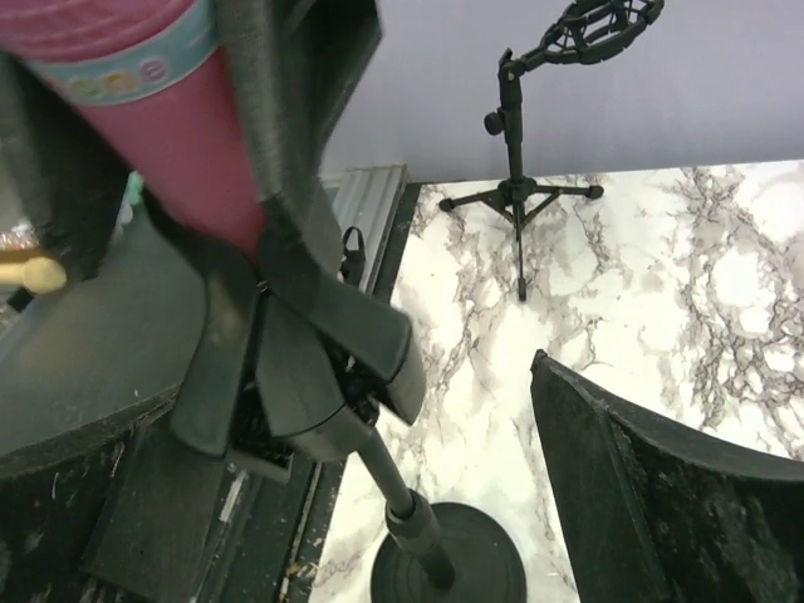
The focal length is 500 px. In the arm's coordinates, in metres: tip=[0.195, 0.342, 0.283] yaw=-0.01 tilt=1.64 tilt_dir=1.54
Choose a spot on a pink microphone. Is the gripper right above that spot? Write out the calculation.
Pink microphone: pixel (138, 65)
Where the gripper would land: (385, 369)
Offset right in the picture: about -0.019 m
Offset up in the picture: about -0.008 m (measured parallel to the ground, though from here the point appears above the landing spot)
Picture right, in the arm's axes = (cos(yaw), sin(yaw)) = (cos(-0.01), sin(-0.01)) = (1.000, -0.010)
Picture up, in the arm's axes = (-sin(yaw), cos(yaw)) = (0.010, 1.000)
Move = offset right * picture right + offset up * picture up = -0.019 * (1.000, -0.010) + (-0.008) * (0.010, 1.000) = (-0.019, -0.008) m
Goal = tip + move = (0.195, 0.342) + (-0.019, -0.008) = (0.176, 0.334) m
Length of the move = sqrt((-0.019)^2 + (-0.008)^2) = 0.021 m
Lined up (within 0.02 m)? 0.021 >= 0.02, so no
